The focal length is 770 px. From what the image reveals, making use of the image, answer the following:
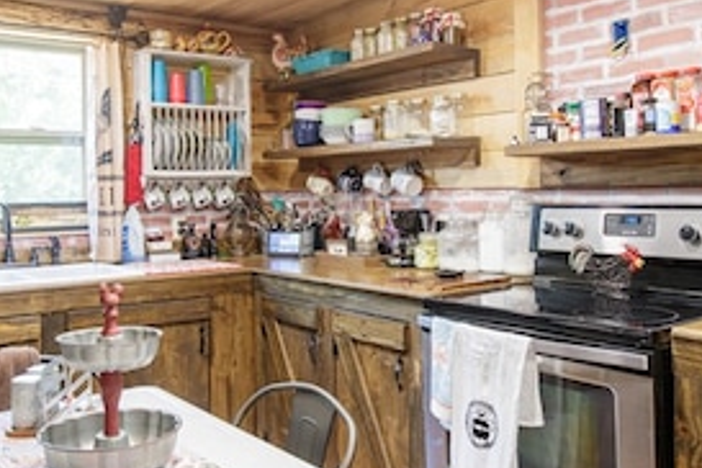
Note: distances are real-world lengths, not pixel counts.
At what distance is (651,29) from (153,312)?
214 centimetres

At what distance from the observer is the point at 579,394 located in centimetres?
214

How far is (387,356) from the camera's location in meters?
2.76

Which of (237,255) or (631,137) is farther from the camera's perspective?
(237,255)

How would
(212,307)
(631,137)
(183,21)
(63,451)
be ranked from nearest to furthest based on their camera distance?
1. (63,451)
2. (631,137)
3. (212,307)
4. (183,21)

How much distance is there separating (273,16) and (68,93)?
1131 mm

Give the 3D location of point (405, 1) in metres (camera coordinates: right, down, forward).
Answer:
(0.24, -1.07, 3.52)

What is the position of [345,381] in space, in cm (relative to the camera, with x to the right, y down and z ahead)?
(-3, 54, 294)

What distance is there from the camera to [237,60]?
3.97 meters

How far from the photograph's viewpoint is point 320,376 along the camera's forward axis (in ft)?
10.1

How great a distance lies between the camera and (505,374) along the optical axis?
7.29 ft

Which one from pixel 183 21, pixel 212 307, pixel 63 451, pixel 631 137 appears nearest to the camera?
pixel 63 451

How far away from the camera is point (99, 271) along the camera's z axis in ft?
11.0

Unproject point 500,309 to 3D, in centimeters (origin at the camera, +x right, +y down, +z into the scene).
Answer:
(43, 21, 231)

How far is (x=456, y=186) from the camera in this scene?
336cm

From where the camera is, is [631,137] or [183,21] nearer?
[631,137]

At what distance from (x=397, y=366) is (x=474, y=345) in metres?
0.48

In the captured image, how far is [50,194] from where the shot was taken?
361 centimetres

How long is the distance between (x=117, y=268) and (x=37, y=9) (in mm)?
1260

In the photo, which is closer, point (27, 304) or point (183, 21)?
point (27, 304)

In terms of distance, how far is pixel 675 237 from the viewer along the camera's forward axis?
2.52 meters

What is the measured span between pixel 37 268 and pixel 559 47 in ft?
7.88

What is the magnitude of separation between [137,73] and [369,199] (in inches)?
50.6
